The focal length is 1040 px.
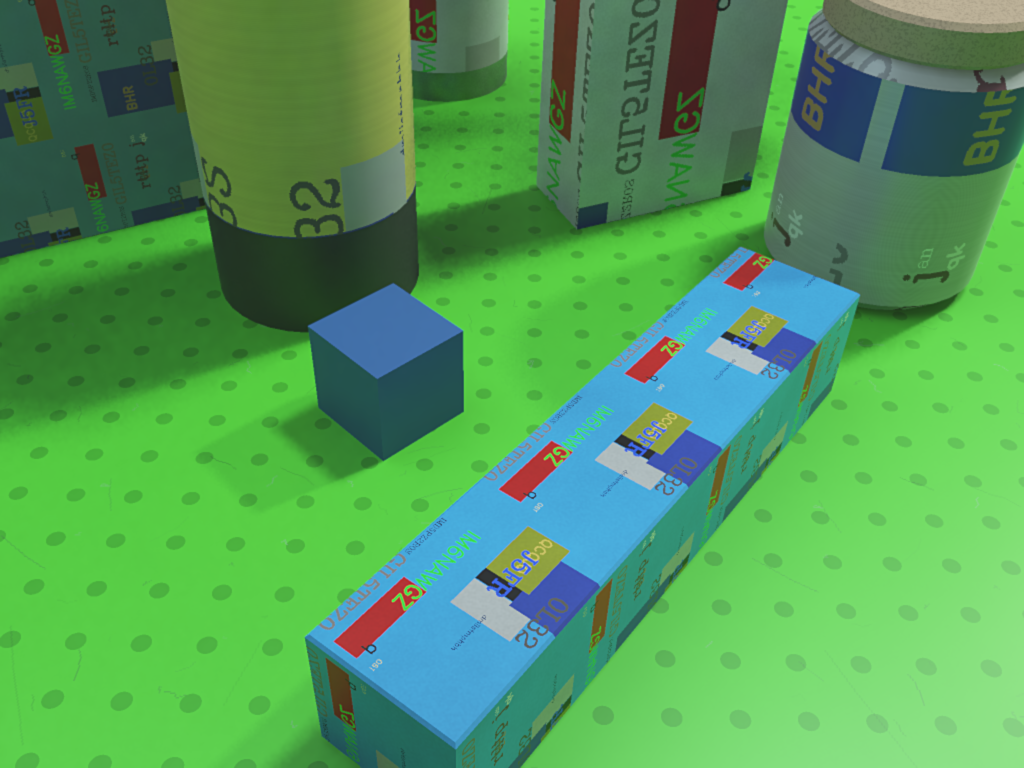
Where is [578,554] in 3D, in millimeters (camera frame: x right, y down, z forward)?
(16, 40, 245)

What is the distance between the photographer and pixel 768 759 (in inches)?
9.95

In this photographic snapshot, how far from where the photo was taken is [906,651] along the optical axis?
27.7 cm

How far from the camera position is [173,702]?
260 millimetres

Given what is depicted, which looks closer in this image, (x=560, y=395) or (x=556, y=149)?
(x=560, y=395)

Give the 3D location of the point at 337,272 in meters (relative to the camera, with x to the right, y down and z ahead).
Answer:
(-0.060, -0.039, 0.360)

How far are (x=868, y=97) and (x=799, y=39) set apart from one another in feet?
0.886

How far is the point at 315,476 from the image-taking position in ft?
1.051

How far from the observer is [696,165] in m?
0.436

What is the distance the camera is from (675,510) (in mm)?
263

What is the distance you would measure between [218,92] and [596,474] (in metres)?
0.168

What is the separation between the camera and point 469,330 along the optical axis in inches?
14.87

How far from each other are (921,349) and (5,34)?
13.42 inches

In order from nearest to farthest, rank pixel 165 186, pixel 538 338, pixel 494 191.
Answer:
pixel 538 338, pixel 165 186, pixel 494 191

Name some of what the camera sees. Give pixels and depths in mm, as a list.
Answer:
- cube (388, 369): 307 mm

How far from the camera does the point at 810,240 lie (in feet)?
1.265

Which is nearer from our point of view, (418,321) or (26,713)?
(26,713)

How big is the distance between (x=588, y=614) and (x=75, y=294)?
9.79 inches
